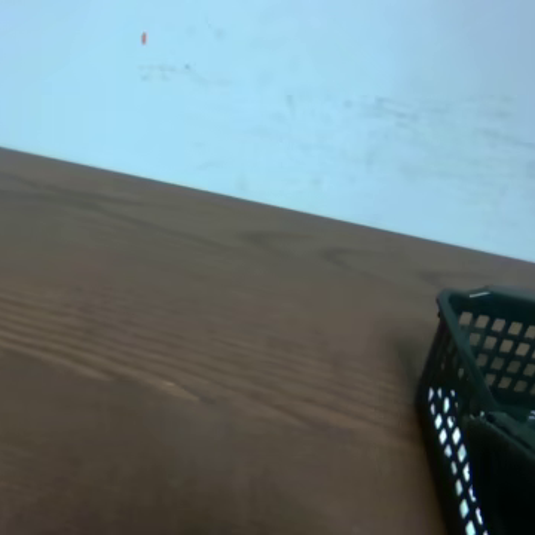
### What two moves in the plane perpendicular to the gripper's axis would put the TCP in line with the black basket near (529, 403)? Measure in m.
0.220 right, 0.177 down

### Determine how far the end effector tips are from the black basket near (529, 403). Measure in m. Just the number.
0.351

